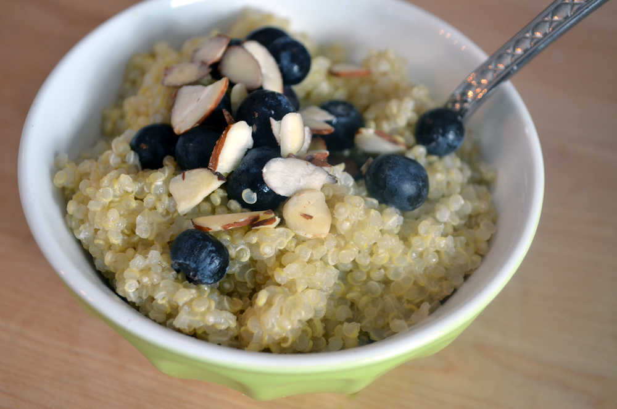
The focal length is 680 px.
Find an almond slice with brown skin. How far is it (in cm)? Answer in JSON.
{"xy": [231, 220], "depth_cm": 14.9}
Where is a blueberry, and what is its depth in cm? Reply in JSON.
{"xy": [253, 180], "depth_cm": 15.1}
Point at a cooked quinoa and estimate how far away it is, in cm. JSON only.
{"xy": [282, 262], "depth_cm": 14.9}
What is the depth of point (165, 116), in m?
0.172
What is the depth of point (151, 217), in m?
0.152
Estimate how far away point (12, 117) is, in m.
0.212
